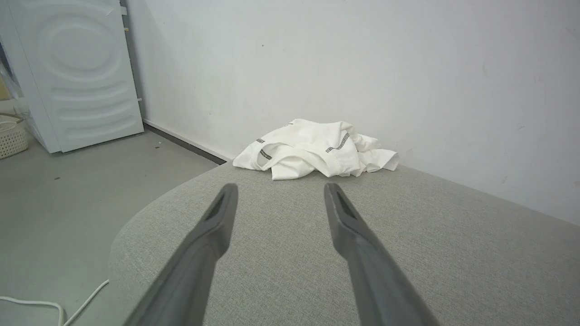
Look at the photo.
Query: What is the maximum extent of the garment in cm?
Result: roughly 29.3 cm
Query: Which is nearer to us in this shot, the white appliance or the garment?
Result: the garment
